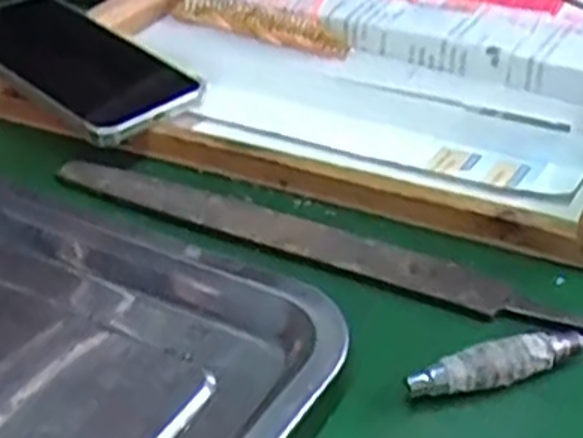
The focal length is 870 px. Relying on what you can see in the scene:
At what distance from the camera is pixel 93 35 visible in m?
0.569

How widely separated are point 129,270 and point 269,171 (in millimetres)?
101

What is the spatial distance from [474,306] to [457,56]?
0.236 m

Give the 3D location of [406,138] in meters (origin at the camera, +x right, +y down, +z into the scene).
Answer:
(0.065, -0.046, 0.491)

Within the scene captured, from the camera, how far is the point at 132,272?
389mm

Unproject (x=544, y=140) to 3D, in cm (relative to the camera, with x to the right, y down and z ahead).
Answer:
(13.1, -4.1, 44.5)

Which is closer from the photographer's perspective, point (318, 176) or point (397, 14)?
point (318, 176)

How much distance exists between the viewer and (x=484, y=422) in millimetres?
313

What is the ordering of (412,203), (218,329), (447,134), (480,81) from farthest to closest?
(480,81) > (447,134) > (412,203) > (218,329)

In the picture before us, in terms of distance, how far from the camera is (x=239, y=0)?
2.065 feet

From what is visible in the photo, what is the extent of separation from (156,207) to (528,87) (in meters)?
0.244

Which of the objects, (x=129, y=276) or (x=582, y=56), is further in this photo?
(x=582, y=56)

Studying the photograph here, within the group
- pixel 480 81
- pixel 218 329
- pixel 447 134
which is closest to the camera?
pixel 218 329

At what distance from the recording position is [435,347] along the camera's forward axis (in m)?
0.352

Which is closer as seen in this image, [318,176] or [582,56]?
[318,176]

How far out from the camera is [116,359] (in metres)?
0.355

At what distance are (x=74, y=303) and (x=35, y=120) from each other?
180 mm

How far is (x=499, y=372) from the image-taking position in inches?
12.65

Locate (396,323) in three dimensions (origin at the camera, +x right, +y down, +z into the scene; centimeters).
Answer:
(4.4, 4.4, 36.3)

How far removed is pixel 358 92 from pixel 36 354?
0.801 ft

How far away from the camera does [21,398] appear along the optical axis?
33.4 cm

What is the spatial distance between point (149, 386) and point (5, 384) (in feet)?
0.182

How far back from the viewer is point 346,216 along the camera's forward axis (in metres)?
0.433
